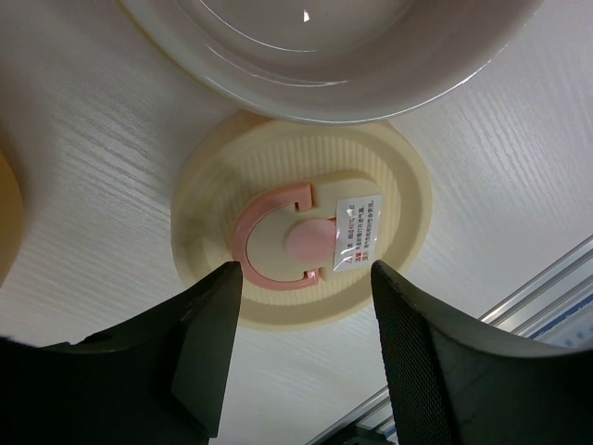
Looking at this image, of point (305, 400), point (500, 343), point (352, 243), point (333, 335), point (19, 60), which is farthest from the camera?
point (305, 400)

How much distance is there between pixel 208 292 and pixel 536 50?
16.6cm

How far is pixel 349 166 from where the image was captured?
0.479ft

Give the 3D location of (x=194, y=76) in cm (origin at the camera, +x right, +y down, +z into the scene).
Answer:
(-2.2, -3.0, 7.4)

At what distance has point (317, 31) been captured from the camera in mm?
128

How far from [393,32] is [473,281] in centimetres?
17.2

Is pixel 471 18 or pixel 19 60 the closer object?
pixel 471 18

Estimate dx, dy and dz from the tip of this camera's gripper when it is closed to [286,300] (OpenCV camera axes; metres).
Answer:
(-0.008, 0.020, 0.035)

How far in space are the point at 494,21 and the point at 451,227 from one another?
0.131m

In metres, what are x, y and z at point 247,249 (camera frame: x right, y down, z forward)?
(-0.023, 0.011, 0.155)

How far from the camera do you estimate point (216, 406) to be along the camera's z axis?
0.362ft

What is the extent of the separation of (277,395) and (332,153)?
191 millimetres

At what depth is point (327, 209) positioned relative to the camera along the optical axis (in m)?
0.152

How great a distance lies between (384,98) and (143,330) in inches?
3.05

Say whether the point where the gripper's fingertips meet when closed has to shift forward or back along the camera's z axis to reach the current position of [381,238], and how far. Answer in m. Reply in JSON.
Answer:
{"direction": "forward", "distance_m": 0.020}

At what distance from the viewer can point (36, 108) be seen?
0.395ft

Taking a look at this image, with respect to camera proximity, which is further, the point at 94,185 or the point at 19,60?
the point at 94,185

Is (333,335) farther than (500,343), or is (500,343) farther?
(333,335)

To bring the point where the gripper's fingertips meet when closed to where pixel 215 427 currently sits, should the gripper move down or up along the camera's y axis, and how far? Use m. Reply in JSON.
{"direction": "down", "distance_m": 0.044}

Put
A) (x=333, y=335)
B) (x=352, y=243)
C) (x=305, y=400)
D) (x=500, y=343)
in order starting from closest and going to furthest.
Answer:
(x=500, y=343) < (x=352, y=243) < (x=333, y=335) < (x=305, y=400)

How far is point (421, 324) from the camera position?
8.3 cm

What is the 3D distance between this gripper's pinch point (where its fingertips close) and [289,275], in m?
0.022

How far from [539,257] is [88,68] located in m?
0.268

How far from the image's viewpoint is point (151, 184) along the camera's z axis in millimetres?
145

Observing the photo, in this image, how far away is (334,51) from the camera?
5.23 inches

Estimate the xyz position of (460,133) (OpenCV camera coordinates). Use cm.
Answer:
(7.4, -4.1, 16.8)

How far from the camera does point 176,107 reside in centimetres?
13.1
